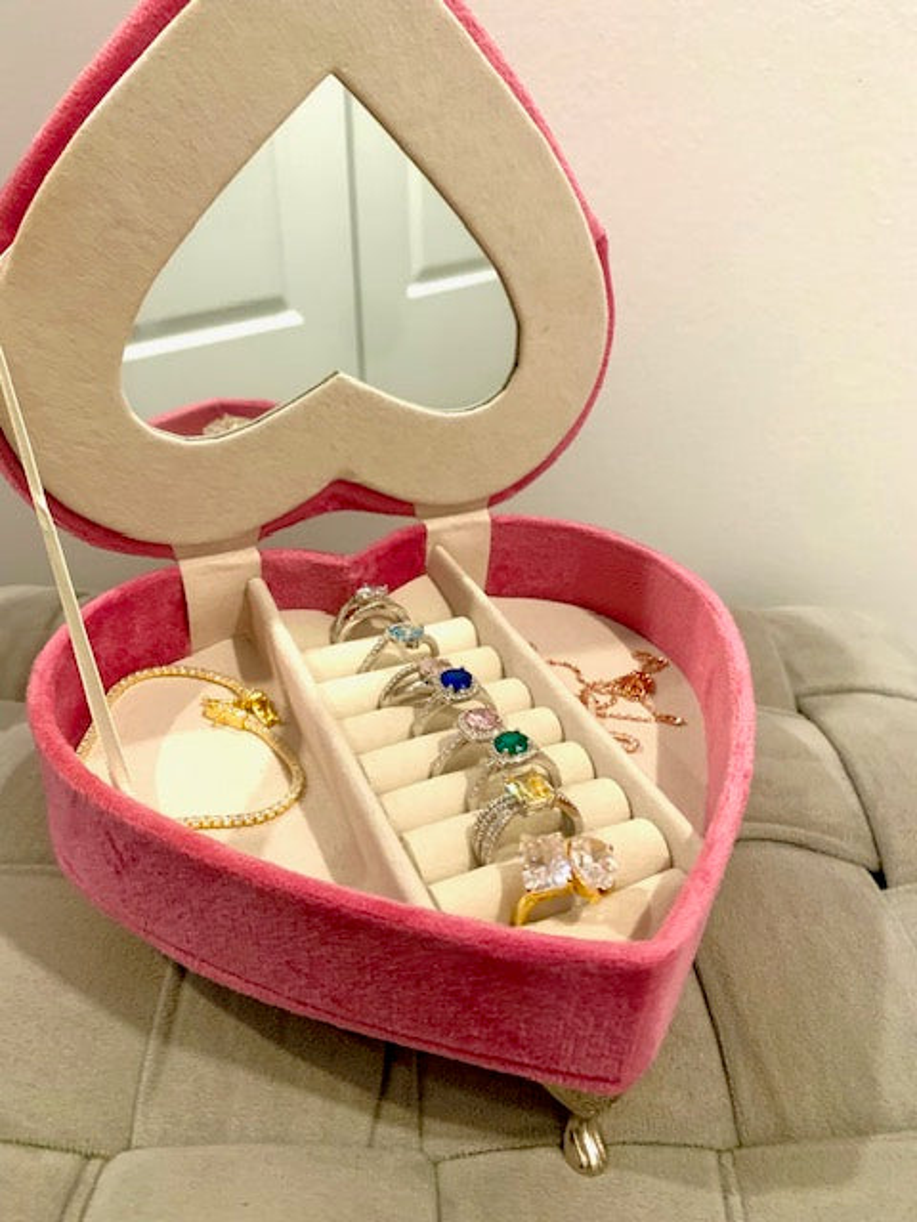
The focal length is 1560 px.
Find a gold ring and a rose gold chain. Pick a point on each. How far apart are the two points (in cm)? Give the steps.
Gold ring: pixel (564, 871), depth ~ 34.4 cm
Rose gold chain: pixel (623, 692), depth ~ 43.4 cm
Offset in the image plane ~ 4.2 cm
Depth offset = 43.4 - 34.4 = 9.0 cm
Total distance = sqrt(offset in the image plane**2 + depth offset**2) = sqrt(4.2**2 + 9.0**2) = 9.9 cm
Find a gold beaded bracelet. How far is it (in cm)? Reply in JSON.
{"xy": [232, 716], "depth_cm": 41.2}
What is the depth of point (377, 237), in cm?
41.5
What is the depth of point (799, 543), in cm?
56.9
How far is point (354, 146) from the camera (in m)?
0.391
